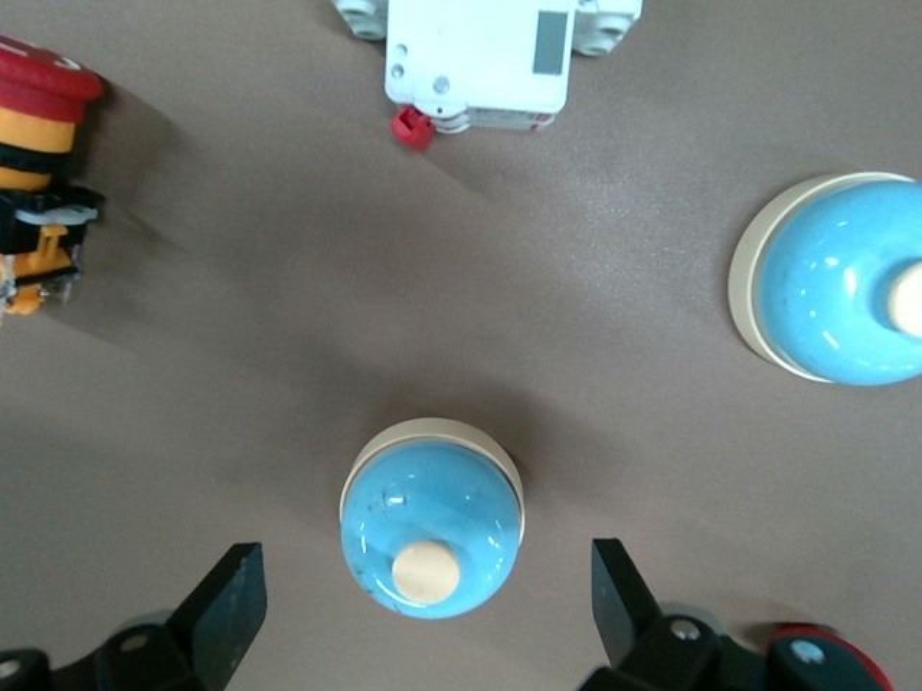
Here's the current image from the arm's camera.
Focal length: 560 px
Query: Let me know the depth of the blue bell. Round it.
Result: 16 centimeters
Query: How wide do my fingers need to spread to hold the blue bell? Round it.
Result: 6 centimeters
